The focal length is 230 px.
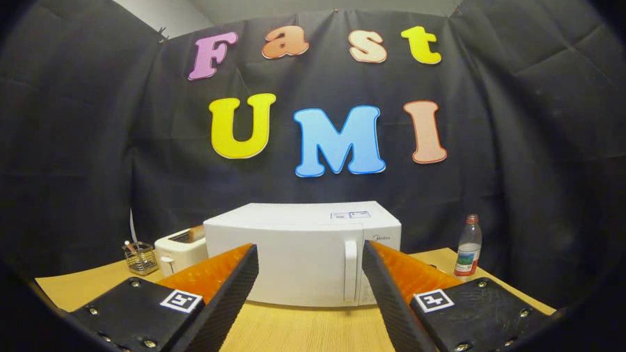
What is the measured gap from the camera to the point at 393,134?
2.774 ft

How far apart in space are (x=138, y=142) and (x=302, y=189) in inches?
33.77

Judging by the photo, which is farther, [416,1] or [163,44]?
[416,1]

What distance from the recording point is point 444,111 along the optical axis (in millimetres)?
837

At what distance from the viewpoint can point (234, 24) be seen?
3.185ft

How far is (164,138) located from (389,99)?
103.2cm

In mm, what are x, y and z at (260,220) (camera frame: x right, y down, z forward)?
(-112, 111, 469)

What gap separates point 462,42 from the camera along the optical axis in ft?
2.625

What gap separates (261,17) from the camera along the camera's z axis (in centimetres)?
96.7

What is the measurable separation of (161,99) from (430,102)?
4.217ft

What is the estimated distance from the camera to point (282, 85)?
0.903m

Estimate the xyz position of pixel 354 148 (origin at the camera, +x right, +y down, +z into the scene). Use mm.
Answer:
(156, -118, 847)

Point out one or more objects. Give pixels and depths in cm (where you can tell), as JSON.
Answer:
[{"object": "plastic bottle", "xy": [468, 246], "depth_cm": 42.4}, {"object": "small wire basket", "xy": [141, 257]}, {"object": "light wooden table", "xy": [278, 334]}, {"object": "white toaster", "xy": [180, 249], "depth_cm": 43.6}, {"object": "closed microwave", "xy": [296, 254], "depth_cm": 40.8}]

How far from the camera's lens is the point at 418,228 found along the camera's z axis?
31.49 inches

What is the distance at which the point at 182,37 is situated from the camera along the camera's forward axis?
0.966 m

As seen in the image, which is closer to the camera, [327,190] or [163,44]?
[327,190]

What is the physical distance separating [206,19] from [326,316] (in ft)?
10.370

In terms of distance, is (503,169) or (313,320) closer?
(313,320)
